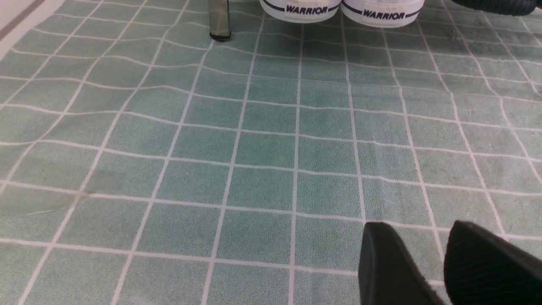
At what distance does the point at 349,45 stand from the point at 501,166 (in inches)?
7.92

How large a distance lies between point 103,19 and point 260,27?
17.2cm

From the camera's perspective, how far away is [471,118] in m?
0.346

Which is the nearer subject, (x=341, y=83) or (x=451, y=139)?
(x=451, y=139)

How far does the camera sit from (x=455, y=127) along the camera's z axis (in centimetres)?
33.6

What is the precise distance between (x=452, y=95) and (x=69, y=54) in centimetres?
36.9

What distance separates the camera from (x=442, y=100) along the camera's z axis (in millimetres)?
362

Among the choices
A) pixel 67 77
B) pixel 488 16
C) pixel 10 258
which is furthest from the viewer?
pixel 488 16

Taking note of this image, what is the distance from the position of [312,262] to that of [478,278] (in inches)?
5.57

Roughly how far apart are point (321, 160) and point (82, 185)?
17.1 centimetres

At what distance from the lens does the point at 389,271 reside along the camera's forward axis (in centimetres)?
8.9

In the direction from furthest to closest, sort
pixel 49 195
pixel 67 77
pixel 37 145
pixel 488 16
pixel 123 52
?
pixel 488 16
pixel 123 52
pixel 67 77
pixel 37 145
pixel 49 195

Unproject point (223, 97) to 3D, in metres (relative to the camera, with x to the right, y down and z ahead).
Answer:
(-0.044, -0.053, 0.342)

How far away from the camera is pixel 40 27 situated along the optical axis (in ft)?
1.319

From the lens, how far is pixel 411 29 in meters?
0.460

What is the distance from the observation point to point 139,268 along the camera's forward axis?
22.3cm

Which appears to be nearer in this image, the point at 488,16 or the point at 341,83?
the point at 341,83

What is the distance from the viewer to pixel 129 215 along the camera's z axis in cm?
24.7

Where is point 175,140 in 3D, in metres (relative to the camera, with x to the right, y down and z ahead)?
(-0.076, -0.013, 0.299)

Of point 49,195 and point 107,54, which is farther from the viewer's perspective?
point 107,54

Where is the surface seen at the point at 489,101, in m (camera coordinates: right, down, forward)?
(0.205, -0.053, 0.365)

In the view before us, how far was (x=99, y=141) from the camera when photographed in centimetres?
29.0

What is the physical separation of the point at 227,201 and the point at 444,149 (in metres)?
0.183
